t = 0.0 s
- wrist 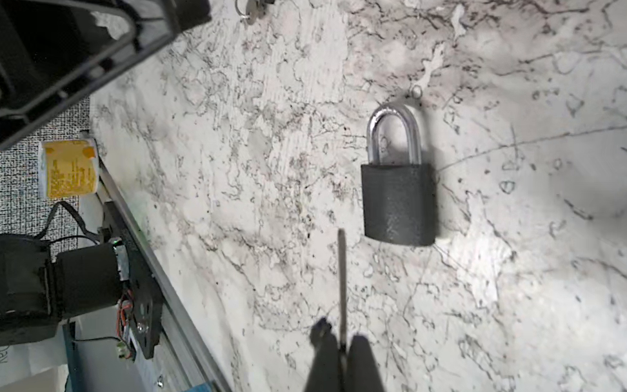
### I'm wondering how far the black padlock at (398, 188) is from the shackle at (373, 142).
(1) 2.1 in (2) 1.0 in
2

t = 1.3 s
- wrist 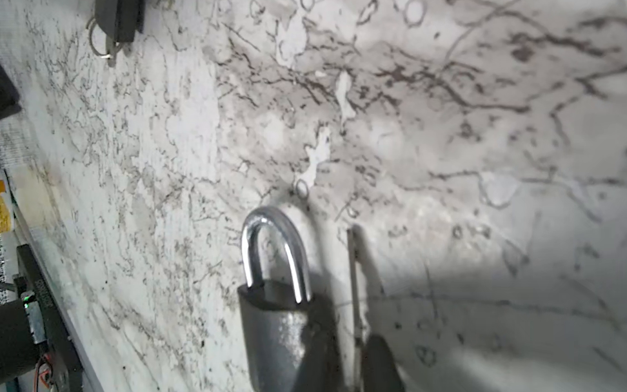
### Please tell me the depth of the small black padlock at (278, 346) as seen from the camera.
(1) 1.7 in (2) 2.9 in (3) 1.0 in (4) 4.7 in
4

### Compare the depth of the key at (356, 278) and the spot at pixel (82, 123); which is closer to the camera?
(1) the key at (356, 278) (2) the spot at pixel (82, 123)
1

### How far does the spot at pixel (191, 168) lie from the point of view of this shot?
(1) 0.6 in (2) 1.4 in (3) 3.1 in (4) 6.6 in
4

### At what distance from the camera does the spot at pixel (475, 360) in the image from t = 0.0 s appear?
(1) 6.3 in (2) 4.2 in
1

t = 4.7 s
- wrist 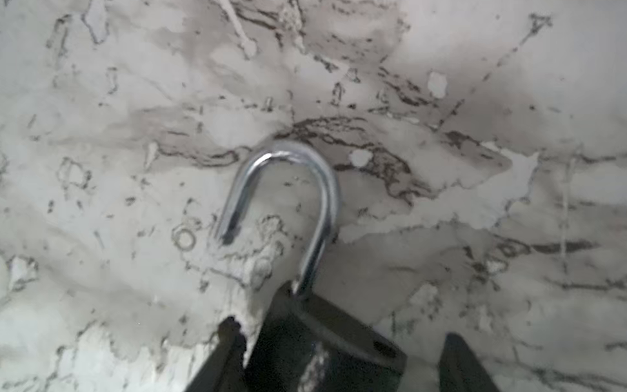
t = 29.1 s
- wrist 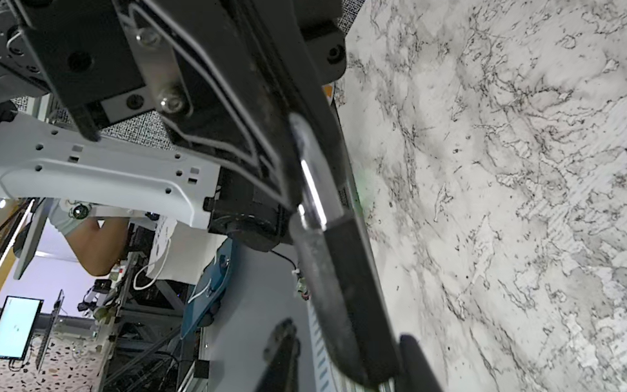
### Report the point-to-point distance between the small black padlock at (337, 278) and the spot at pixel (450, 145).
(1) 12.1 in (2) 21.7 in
1

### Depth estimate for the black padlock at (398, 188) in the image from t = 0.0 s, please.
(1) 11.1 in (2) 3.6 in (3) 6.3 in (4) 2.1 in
3

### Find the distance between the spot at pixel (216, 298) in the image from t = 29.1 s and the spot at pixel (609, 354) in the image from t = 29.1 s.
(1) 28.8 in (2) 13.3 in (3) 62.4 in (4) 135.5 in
1

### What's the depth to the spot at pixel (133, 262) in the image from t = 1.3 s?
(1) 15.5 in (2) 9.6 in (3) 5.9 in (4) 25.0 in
2

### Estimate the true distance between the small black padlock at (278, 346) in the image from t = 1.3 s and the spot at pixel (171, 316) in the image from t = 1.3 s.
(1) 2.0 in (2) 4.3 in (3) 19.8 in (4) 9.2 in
2

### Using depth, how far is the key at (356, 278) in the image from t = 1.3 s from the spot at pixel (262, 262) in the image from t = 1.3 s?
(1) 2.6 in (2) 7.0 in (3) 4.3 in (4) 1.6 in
4

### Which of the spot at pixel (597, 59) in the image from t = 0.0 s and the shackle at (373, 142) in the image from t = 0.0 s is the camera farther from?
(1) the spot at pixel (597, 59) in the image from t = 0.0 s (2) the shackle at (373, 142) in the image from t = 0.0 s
2

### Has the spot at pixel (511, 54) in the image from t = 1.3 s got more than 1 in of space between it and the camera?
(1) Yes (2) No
1

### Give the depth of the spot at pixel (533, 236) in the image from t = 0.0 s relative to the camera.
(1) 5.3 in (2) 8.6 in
1

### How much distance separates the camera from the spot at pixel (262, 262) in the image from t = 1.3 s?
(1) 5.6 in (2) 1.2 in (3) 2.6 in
1

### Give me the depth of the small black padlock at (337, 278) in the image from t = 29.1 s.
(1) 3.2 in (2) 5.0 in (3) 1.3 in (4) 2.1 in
1

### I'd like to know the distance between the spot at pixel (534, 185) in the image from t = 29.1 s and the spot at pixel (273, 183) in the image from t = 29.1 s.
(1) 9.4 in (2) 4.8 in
1

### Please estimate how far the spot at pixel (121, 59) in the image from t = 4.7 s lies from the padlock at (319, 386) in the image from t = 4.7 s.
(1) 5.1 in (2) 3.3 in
2

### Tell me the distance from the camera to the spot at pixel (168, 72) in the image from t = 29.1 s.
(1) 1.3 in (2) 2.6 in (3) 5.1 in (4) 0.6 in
3

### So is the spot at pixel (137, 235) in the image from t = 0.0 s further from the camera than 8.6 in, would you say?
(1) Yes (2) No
1

